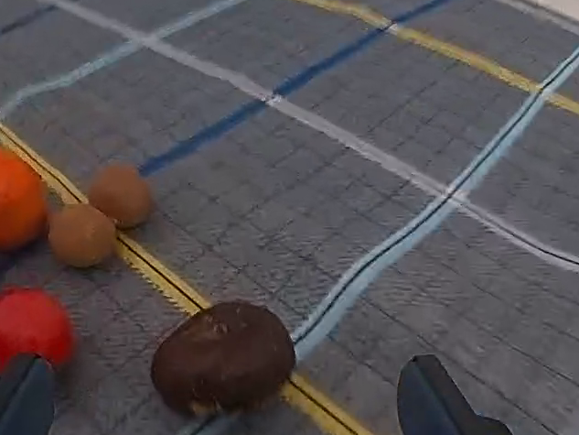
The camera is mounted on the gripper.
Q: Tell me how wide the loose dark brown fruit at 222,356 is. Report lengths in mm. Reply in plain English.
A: A grasp on the loose dark brown fruit at 222,356 requires a jaw opening of about 40 millimeters.
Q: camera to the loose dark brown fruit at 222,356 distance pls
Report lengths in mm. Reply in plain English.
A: The camera is separated from the loose dark brown fruit at 222,356 by 148 millimeters.
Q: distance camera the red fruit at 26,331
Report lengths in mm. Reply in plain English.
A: From the lens, the red fruit at 26,331 is about 162 millimeters away.
